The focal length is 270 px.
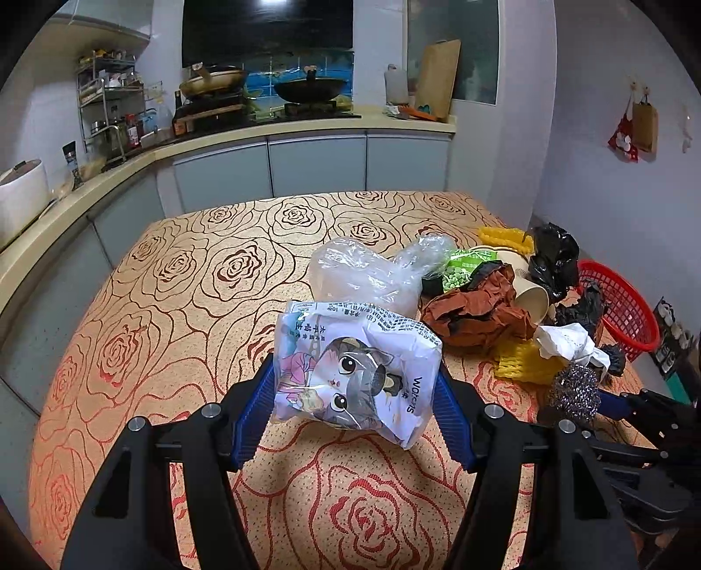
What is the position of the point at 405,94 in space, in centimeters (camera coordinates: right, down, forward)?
(29.5, -105.9, 114.5)

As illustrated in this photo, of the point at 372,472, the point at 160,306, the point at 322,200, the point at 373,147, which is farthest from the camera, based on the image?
the point at 373,147

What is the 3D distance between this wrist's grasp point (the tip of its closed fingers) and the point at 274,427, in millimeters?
80

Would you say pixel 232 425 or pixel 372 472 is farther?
pixel 372 472

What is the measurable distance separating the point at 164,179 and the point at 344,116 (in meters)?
0.72

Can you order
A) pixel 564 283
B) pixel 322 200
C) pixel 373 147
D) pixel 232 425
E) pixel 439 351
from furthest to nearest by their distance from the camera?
pixel 373 147, pixel 322 200, pixel 564 283, pixel 439 351, pixel 232 425

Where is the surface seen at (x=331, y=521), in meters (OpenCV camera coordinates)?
(-0.011, 0.130, 0.112)

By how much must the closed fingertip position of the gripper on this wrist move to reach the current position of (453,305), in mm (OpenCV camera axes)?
(73, -25, 49)

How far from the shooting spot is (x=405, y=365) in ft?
0.32

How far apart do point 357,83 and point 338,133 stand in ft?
2.10

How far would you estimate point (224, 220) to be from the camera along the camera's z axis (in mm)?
399

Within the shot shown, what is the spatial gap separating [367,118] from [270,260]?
83.9 cm

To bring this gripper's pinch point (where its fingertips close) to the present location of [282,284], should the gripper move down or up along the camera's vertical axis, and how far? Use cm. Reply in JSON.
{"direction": "up", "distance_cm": 4.2}

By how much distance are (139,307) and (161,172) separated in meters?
0.80

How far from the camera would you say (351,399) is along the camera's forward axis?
0.10 m

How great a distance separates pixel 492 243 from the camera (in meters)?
0.26

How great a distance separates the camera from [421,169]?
1.02m

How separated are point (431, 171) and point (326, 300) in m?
1.05

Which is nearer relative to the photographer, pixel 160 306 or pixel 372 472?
pixel 372 472

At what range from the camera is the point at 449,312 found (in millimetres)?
179

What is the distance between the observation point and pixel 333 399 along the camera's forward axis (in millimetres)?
102

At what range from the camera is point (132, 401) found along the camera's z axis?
15.6 cm

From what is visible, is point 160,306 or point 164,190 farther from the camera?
point 164,190

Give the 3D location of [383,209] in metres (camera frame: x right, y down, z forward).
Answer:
(0.053, -0.132, 0.420)

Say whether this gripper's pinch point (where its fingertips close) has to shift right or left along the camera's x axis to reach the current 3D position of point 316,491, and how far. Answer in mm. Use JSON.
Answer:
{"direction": "left", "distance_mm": 20}

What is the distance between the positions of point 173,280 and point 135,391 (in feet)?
0.51

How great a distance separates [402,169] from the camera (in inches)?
39.23
